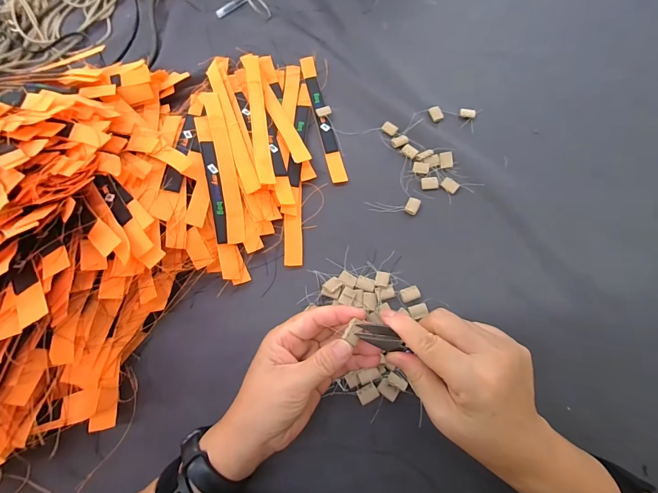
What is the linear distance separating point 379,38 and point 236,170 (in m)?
0.31

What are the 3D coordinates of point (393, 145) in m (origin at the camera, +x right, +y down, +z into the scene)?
(0.086, -0.133, 0.424)

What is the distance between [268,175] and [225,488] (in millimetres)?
304

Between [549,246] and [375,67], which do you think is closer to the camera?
[549,246]

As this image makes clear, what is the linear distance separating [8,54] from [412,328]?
715 millimetres

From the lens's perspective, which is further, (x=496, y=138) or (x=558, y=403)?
(x=496, y=138)

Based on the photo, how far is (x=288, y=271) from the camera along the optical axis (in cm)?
36.9

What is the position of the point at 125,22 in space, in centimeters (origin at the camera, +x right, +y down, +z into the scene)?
(-33.6, -37.1, 53.1)

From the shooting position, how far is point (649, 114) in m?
0.46

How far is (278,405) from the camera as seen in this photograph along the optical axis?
0.780ft

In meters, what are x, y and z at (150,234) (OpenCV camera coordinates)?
(-0.177, -0.012, 0.318)

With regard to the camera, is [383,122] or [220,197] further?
[383,122]

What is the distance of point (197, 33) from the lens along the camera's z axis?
51.8 cm

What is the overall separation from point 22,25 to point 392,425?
794 millimetres

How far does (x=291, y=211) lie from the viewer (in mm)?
388

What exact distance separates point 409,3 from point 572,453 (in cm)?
61.2

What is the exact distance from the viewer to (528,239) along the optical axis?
371 millimetres

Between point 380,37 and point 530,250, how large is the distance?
1.243 feet

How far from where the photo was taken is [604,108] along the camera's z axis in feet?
1.60

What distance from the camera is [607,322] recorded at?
1.138 feet

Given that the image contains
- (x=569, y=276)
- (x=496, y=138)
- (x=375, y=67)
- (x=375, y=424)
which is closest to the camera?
(x=375, y=424)

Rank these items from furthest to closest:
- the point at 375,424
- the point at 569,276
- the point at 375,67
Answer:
the point at 375,67, the point at 569,276, the point at 375,424

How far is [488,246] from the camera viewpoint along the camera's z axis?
1.224 feet
